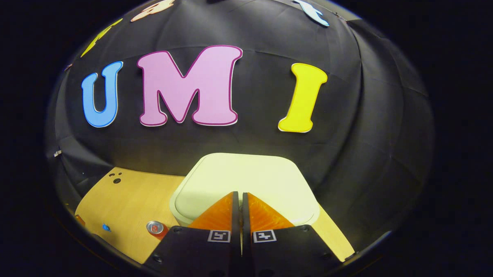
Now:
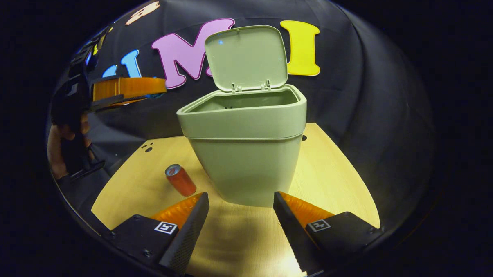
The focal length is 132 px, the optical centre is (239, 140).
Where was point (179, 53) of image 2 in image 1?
[166, 82]
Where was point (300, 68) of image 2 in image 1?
[294, 124]
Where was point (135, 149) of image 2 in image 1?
[103, 174]
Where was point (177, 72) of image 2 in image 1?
[158, 107]
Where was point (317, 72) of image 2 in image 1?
[309, 128]
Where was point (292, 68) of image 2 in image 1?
[286, 124]
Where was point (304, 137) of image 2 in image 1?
hidden
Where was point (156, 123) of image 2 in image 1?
[127, 155]
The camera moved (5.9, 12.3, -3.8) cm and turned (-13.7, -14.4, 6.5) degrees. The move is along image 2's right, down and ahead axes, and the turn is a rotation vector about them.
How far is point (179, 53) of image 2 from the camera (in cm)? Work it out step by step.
Same point in image 1: (166, 82)
Lens distortion: too large to triangulate
Estimated depth ≈ 36.5 cm
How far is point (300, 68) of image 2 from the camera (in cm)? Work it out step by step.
Same point in image 1: (294, 124)
Lens distortion: too large to triangulate
Estimated depth ≈ 41.4 cm
